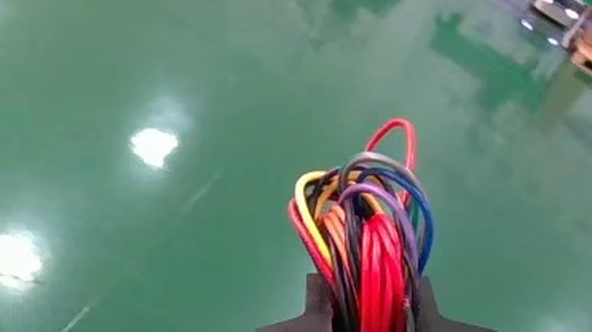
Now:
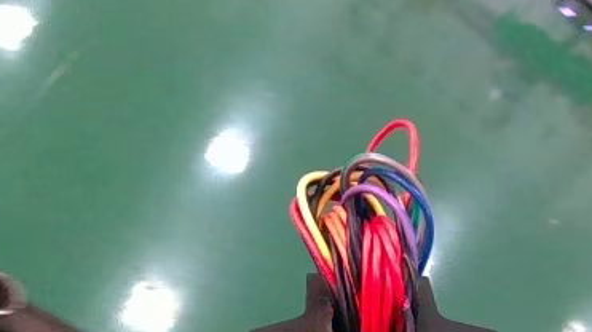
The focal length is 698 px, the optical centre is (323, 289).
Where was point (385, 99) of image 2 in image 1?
[504, 218]
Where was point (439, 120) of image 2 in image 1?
[559, 239]
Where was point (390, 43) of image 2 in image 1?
[510, 165]
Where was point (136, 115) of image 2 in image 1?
[269, 230]
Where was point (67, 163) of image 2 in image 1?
[206, 272]
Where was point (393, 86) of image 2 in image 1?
[512, 206]
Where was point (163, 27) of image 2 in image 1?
[297, 151]
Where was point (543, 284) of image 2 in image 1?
out of view
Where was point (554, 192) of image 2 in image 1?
out of view
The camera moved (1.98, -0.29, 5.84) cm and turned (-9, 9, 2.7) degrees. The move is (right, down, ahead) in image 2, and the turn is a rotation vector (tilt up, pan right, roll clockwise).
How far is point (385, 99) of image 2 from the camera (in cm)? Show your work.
Match in image 1: (504, 218)
Lens distortion: small
Corrected for the turn = (504, 218) rotated by (9, -9, -2.7) degrees = (388, 102)
Parallax in x = 388 - 385 = 3 px, too small to triangulate
Estimated depth: about 275.1 cm
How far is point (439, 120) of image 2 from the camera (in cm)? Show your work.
Match in image 1: (559, 239)
Lens distortion: small
Corrected for the turn = (559, 239) rotated by (9, -9, -2.7) degrees = (441, 122)
Parallax in x = 441 - 439 = 2 px, too small to triangulate
Estimated depth: about 290.3 cm
